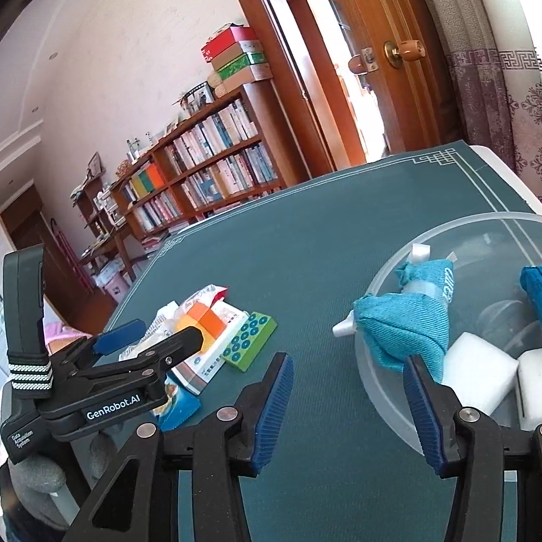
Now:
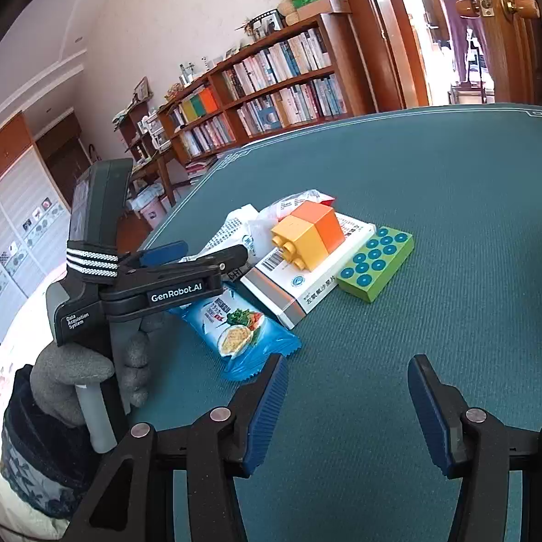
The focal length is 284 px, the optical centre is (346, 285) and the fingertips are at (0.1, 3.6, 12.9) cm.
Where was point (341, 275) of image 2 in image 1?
[223, 354]
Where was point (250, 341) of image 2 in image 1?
[170, 404]
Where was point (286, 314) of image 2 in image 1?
[192, 385]
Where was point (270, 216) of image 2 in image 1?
[179, 314]
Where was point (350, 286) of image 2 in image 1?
[229, 361]
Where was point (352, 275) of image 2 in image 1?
[229, 354]
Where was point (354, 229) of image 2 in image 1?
[233, 317]
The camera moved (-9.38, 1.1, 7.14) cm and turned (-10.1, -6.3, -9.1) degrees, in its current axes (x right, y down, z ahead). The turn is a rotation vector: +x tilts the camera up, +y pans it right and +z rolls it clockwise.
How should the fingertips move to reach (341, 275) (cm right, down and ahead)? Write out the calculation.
In image 1: (223, 354)
Lens distortion: too large to triangulate
Estimated depth ≈ 20.2 cm
Right of the camera = (x - centre x) * depth / focal length = (341 - 346) * 20.2 / 284 = -0.4 cm
Down from the camera = (y - centre y) * depth / focal length = (275 - 285) * 20.2 / 284 = -0.7 cm
From the fingertips = (right, down, depth) - fingertips = (-0.4, -0.7, 20.2) - (0.1, 3.6, 12.9) = (-0.5, -4.3, 7.3) cm
Between the fingers? no
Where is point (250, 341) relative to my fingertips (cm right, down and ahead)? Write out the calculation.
In image 1: (170, 404)
Lens distortion: too large to triangulate
Estimated depth ≈ 18.2 cm
Right of the camera ≈ -6.5 cm
Down from the camera ≈ 3.8 cm
From the fingertips = (right, down, depth) - fingertips = (-6.5, 3.8, 18.2) - (0.1, 3.6, 12.9) = (-6.6, 0.2, 5.3) cm
Between the fingers? no
